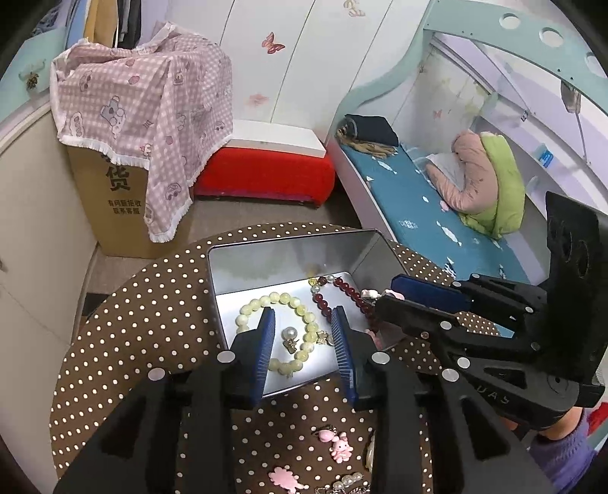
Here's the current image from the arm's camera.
What's nearer the camera in this picture, the spot at (196,269) or the spot at (334,166)? Format: JSON
Answer:
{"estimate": "spot at (196,269)"}
How much is the distance from the spot at (143,371) to the spot at (334,166)? (in inches) Format: JSON
Answer:
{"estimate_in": 54.0}
Which is at a greater distance from the camera, the spot at (327,177) or the spot at (143,371)? Format: JSON
Answer:
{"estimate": "spot at (327,177)"}
